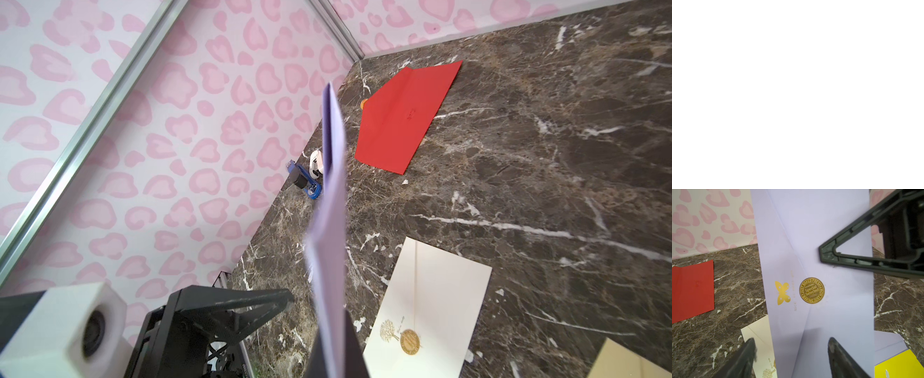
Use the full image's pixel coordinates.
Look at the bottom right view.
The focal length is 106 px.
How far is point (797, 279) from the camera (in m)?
0.104
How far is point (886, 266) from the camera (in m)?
0.081
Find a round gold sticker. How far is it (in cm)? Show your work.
Position in the image: (811, 290)
Opposite edges: (812, 277), (812, 303)
Size in pixels = 303 - 277 = 26 px
True size ~ 2.4 cm
Distance from the camera = focal length * true size / size in pixels = 106 * 2.4 / 26 = 9.8 cm
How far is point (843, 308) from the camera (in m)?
0.099
